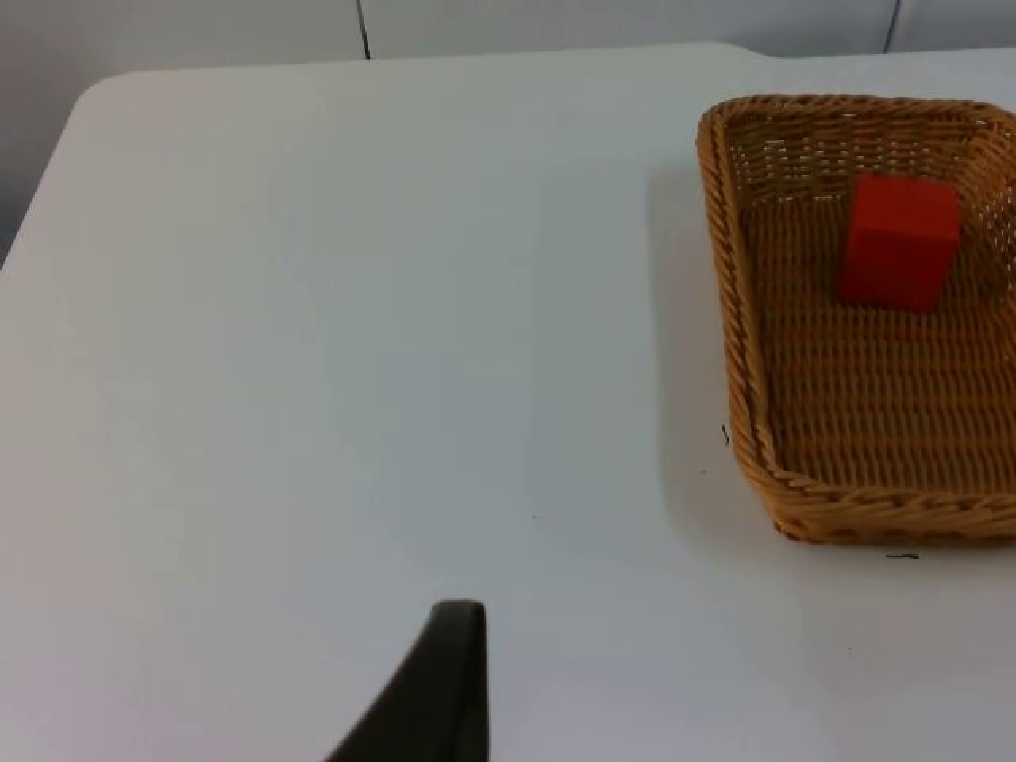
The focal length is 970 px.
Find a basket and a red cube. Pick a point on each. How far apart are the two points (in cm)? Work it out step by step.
Basket: pixel (873, 416), depth ≈ 48.6 cm
Red cube: pixel (905, 218), depth ≈ 49.9 cm
Gap in the image plane ≈ 10.3 cm
Depth gap = 49.9 − 48.6 = 1.3 cm
Total distance = √(gap in the image plane² + depth gap²) = √(10.3² + 1.3²) = 10.4 cm
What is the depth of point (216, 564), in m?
0.46
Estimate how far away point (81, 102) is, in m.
0.73
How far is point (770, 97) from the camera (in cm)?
57.7
